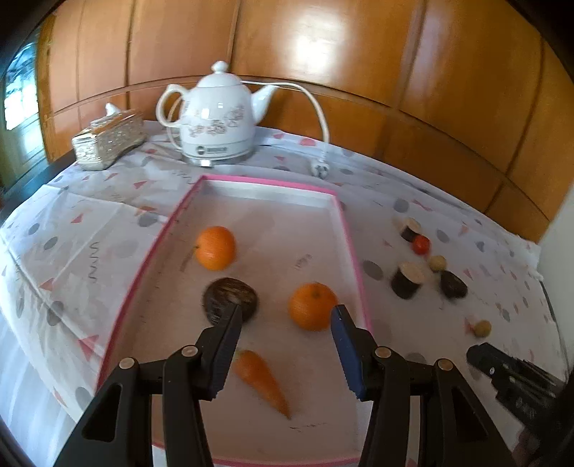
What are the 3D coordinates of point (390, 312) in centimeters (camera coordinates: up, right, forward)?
(-6.5, 11.0, 20.3)

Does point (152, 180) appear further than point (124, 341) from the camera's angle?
Yes

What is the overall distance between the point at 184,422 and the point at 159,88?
0.718 m

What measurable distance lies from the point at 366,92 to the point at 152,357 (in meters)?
0.557

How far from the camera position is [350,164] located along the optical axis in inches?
17.56

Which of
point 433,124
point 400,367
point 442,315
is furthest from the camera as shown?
point 433,124

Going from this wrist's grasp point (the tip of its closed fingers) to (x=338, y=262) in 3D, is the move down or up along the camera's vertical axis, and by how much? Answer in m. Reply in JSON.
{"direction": "up", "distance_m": 0.021}

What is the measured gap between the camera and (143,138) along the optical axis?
0.431m

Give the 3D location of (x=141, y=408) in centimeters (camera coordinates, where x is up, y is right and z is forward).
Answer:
(-5.4, -4.9, 4.8)

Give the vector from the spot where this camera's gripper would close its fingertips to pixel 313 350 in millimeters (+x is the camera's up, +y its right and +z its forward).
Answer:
(-46, 23, 33)

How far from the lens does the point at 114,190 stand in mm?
288

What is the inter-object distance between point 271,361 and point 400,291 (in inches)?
6.16

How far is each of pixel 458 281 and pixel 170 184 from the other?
0.443 meters

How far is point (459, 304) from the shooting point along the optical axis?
8.94 inches

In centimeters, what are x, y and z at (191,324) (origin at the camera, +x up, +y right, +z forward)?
(-6.1, -7.7, 16.2)

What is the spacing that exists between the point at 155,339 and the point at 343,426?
161mm

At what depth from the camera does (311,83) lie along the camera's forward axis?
1.249 ft

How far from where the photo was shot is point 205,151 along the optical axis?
1.139ft

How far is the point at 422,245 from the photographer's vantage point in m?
0.276

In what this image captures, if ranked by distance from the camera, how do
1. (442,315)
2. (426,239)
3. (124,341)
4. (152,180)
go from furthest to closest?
(152,180)
(426,239)
(442,315)
(124,341)

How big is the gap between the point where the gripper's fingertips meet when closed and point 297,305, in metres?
0.033

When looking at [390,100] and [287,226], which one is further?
[390,100]

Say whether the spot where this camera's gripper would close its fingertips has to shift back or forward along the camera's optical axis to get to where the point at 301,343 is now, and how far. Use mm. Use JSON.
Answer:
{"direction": "forward", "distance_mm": 36}

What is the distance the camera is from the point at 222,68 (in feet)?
0.926

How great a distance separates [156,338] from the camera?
145mm

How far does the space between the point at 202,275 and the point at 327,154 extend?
380 mm

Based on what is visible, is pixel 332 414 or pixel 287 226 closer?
pixel 332 414
